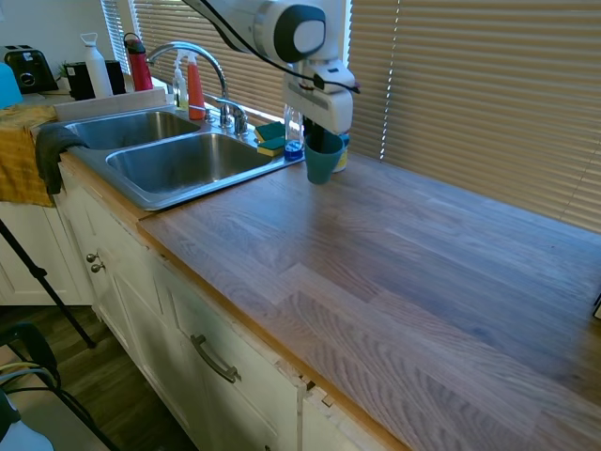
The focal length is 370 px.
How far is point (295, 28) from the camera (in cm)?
55.4
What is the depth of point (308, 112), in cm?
74.6
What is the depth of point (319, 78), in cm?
65.0
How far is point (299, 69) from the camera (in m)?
0.675
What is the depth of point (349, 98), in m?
0.668
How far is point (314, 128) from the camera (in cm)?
76.2
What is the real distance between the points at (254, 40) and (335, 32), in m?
0.146
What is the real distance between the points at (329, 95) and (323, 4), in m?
0.140
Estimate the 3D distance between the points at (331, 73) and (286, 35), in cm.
12.4
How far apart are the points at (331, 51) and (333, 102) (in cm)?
9.1
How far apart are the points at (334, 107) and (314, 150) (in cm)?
15.1
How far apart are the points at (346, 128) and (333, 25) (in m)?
0.172
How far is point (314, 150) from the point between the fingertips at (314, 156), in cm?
2.7
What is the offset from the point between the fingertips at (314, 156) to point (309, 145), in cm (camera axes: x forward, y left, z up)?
-2.2, 1.1, 2.1
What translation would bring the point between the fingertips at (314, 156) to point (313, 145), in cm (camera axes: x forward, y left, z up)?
-3.5, 0.3, 1.8
